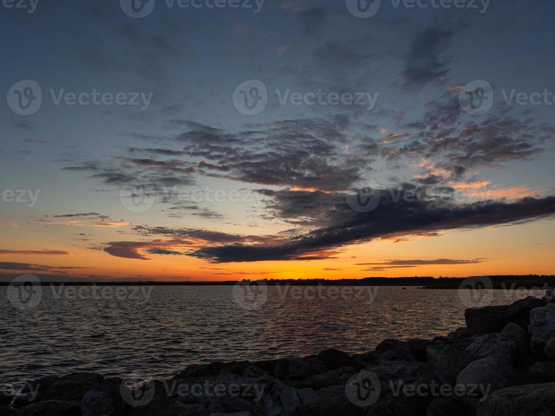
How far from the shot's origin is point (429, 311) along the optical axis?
54209mm

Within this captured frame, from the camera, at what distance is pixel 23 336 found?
31.1 m

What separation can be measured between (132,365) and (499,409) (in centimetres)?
1914

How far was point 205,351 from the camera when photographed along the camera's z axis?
82.9ft

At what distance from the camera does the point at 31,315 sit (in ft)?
163

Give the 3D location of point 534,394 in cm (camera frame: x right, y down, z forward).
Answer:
(523, 380, 760)

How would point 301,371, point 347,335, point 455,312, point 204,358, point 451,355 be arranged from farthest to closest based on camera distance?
point 455,312 → point 347,335 → point 204,358 → point 301,371 → point 451,355

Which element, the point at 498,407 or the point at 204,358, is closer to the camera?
the point at 498,407

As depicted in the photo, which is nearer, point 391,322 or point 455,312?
point 391,322

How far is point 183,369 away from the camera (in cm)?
1818

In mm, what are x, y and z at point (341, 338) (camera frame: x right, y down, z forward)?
(5175, 10576, 30271)

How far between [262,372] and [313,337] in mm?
15079

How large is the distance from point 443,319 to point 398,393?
37296mm

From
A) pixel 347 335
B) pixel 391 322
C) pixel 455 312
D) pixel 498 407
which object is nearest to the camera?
pixel 498 407

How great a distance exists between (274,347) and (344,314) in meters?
25.5

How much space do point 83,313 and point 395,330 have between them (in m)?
42.2

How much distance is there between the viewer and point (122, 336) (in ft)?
103

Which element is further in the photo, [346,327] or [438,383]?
[346,327]

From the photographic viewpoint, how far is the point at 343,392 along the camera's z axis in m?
11.7

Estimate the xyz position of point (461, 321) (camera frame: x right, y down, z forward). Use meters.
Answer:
(20.14, 12.52, 40.94)

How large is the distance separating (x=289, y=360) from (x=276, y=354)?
7.60 metres

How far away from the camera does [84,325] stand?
3877 centimetres

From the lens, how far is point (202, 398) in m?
12.2
